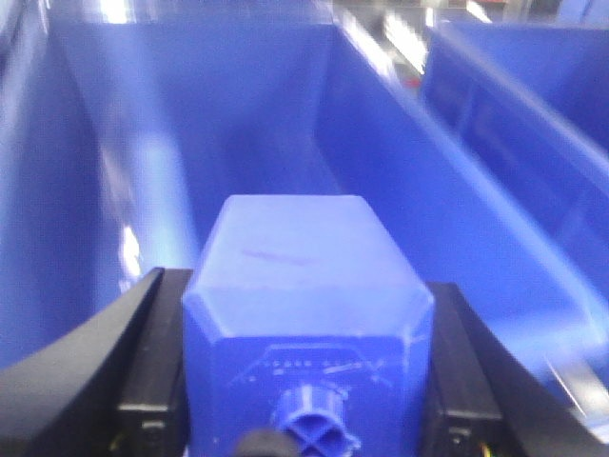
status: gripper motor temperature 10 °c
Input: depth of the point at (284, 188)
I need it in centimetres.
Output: about 59.9 centimetres
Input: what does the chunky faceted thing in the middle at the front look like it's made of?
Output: smooth plastic, by the look of it
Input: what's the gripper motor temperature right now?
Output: 10 °c
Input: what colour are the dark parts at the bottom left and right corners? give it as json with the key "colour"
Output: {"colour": "black"}
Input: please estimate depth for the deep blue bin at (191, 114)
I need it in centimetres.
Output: about 61.2 centimetres
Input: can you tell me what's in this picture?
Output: a close-up wrist or gripper camera view with a chunky faceted blue object in front, dark gripper parts on both sides of it, and blue bins behind.
